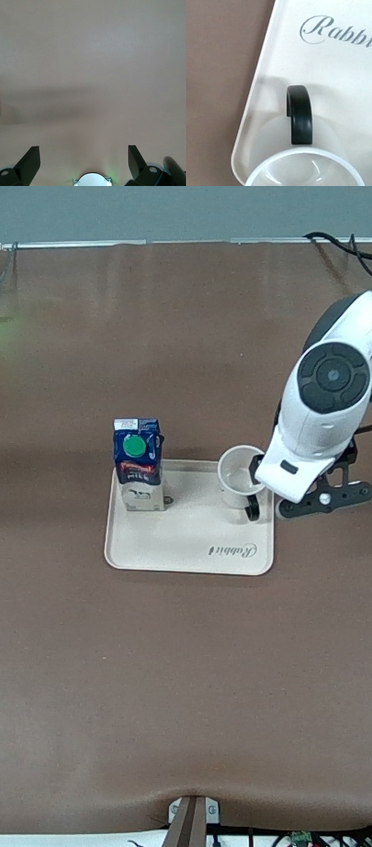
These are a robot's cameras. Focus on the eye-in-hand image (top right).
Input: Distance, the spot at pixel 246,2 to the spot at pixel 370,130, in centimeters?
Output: Around 17.1 cm.
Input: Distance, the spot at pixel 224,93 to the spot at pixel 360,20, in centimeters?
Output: Around 14.1 cm.
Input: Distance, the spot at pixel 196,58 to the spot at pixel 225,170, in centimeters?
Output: Around 12.3 cm.
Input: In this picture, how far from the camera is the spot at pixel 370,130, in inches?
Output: Around 14.2 in.
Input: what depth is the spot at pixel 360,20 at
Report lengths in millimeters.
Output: Around 327 mm.
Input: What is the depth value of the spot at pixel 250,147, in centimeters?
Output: Around 36.0 cm.
